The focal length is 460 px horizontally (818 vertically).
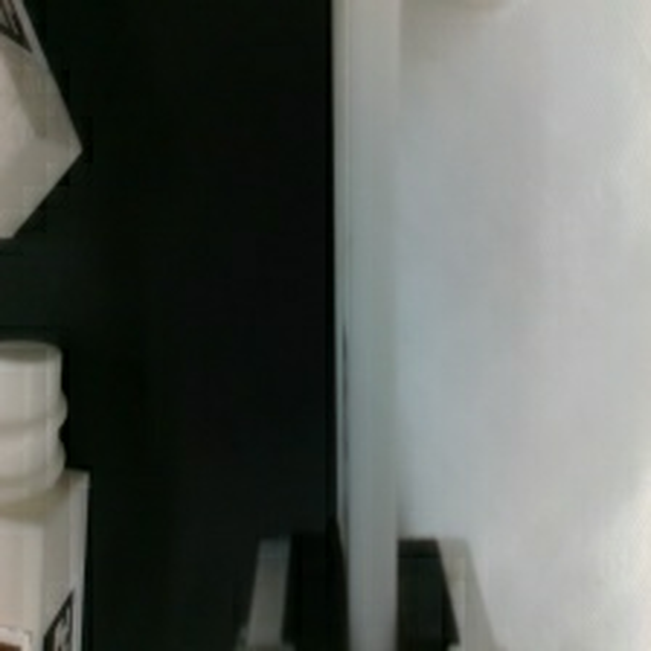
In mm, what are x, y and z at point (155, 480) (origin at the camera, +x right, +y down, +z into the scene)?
(-63, 32, 165)

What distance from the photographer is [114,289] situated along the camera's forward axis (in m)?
0.160

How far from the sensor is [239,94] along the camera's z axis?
159 millimetres

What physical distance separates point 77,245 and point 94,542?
59 mm

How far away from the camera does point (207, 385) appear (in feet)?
0.539

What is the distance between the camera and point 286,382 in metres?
0.166

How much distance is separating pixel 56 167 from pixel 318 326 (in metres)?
0.091

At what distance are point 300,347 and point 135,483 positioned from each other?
2.56 inches

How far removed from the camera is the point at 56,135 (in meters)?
0.143

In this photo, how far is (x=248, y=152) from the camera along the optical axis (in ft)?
0.525

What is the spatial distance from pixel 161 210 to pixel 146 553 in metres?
0.070

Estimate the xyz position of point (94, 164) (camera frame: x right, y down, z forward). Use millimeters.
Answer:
(-80, -30, 157)

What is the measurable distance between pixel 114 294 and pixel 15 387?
0.112ft

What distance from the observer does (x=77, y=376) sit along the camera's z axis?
16.1 centimetres

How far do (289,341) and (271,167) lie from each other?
3.5 cm

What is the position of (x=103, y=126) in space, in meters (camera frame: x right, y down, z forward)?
(-0.077, -0.037, 0.156)

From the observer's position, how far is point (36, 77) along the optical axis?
0.468 ft

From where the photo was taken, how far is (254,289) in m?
0.163
